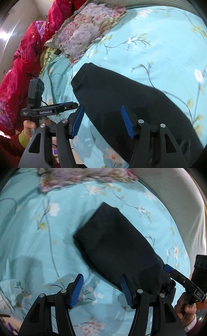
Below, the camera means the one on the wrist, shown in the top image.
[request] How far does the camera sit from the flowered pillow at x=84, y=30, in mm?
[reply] Looks like 322 millimeters.
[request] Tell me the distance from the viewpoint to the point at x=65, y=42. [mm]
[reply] Roughly 359 millimeters from the viewpoint.
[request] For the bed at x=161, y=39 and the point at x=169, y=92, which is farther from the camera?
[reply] It would be the bed at x=161, y=39.
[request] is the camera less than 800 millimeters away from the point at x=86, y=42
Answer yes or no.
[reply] Yes
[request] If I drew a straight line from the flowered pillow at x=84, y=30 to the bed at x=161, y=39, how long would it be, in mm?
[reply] Best guess: 345 millimeters.
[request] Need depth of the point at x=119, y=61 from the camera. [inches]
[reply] 9.1 inches.
